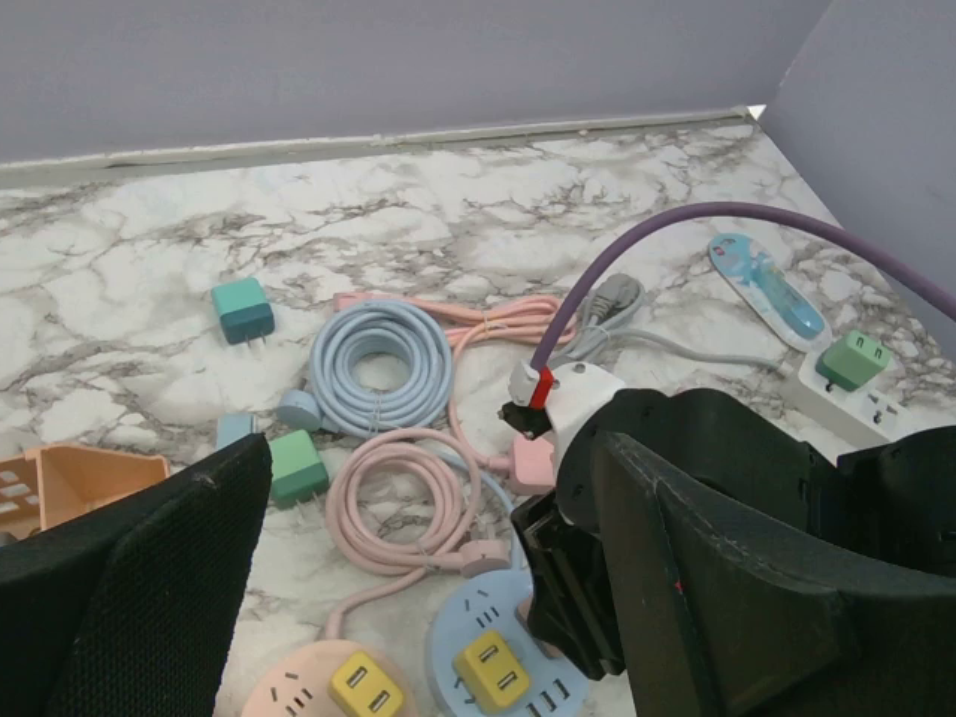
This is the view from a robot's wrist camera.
How much further along its pointing direction must the tool tip go to reach the level of the round blue socket hub at (481, 608) in millimetres? A rough figure will do. Spell it out. Answer: seventy-three millimetres
Determine the left-right offset of the yellow plug at (486, 663) from the fingertips. (Unit: millimetres) A rough figure will do. Spell it out. Answer: twenty-one millimetres right
To grab the round blue socket hub at (481, 608), do I steer left or right? Answer: right
